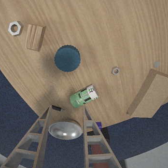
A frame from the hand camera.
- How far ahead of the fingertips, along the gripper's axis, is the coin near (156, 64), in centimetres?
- Approx. 13.5 centimetres.
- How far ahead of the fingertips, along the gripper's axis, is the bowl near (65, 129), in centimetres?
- Approx. 13.3 centimetres.
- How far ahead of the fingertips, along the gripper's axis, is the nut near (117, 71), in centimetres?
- Approx. 13.2 centimetres.
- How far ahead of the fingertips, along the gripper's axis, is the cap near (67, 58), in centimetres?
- Approx. 11.1 centimetres.
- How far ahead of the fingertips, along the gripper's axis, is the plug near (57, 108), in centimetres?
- Approx. 12.6 centimetres.
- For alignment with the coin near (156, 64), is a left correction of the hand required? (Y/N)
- N.
